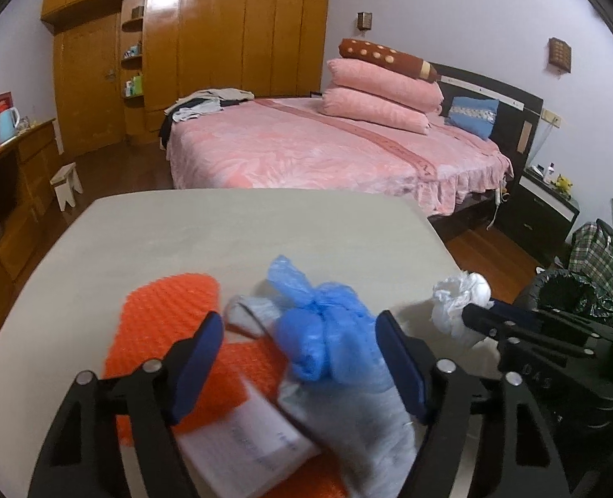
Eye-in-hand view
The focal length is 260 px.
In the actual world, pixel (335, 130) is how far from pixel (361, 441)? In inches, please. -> Looks like 41.6 in.
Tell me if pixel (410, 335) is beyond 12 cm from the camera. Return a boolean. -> True
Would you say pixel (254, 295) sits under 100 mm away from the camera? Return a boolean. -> False
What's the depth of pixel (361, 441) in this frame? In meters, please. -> It's 0.106 m away.
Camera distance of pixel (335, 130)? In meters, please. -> That's 0.978 m.
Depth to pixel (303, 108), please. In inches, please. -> It's 57.6 in away.
